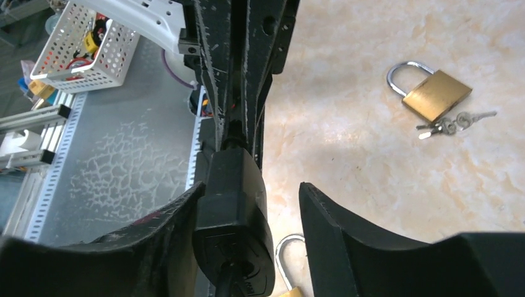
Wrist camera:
<question>Which way is the padlock at x=440, y=92 from the fingertips, left or right, and how far?
(1) right by 23.8 cm
(2) left by 23.8 cm</question>
<answer>1</answer>
<question>How far ahead of the fingertips is the padlock at x=440, y=92, measured along the gripper's pointing direction?
(1) 154.8 cm
(2) 39.8 cm
(3) 20.2 cm
(4) 78.5 cm</question>
<answer>3</answer>
